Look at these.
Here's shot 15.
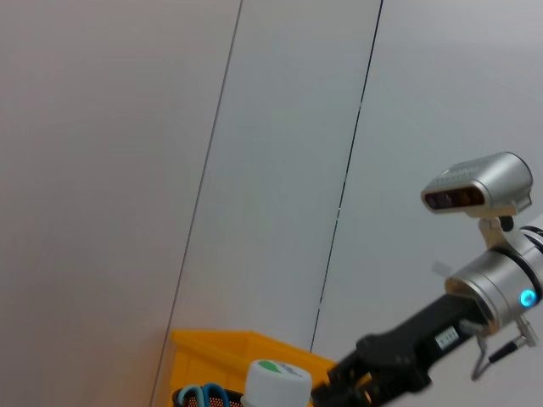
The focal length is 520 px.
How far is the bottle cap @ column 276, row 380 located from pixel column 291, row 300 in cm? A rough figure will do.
64
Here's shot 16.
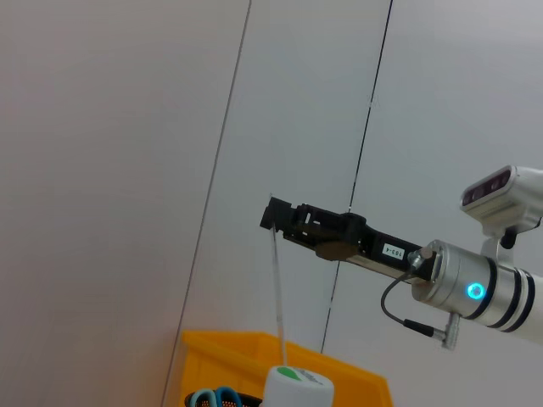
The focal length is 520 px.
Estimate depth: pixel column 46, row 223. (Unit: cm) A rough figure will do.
45
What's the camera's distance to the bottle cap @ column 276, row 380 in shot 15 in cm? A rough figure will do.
24
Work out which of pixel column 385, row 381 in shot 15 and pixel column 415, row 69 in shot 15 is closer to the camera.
pixel column 385, row 381 in shot 15
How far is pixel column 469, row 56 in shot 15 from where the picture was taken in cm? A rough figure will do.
91
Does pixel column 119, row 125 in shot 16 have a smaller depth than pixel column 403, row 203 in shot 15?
yes
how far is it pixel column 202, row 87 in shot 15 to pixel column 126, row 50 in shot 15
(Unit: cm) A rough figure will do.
12
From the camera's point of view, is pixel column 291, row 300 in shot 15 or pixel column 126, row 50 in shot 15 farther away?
pixel column 291, row 300 in shot 15
